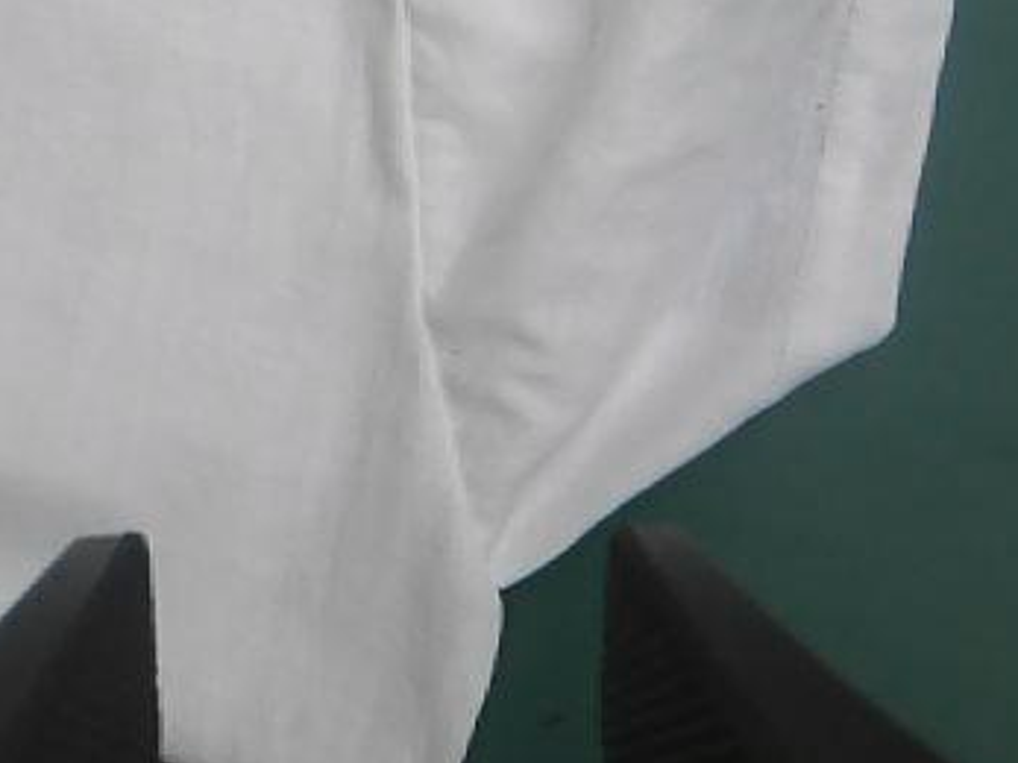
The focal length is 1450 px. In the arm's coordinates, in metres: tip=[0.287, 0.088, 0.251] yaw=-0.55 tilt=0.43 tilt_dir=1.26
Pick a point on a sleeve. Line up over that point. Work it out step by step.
Sleeve: at (734, 63)
Going straight down, the gripper lands at: (439, 464)
Offset right in the image ≈ 0.054 m
Offset up in the image ≈ 0.078 m
Image right, in the arm's axes = (cos(yaw), sin(yaw)) = (cos(-0.55), sin(-0.55)) = (0.853, -0.523)
Image up, in the arm's axes = (-sin(yaw), cos(yaw)) = (0.523, 0.853)
Move = offset right × image right + offset up × image up = 0.054 × (0.853, -0.523) + 0.078 × (0.523, 0.853) = (0.087, 0.038) m
New position = tip + move = (0.287, 0.088) + (0.087, 0.038) = (0.374, 0.126) m
Length of the move = √(0.087² + 0.038²) = 0.095 m
Lined up before the move (within 0.02 m)? 0.095 ≥ 0.02, so no
